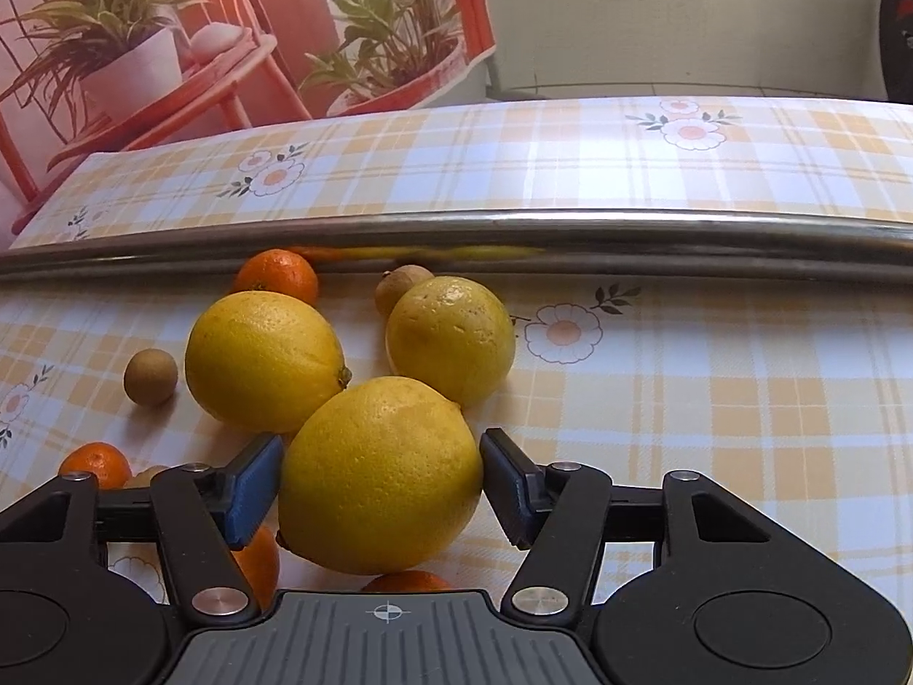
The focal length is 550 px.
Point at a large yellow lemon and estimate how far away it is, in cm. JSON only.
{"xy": [384, 471], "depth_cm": 11.4}
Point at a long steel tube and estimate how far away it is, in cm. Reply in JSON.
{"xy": [452, 241], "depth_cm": 22.7}
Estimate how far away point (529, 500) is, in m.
0.092
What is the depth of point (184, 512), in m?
0.079
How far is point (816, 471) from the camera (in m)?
0.135
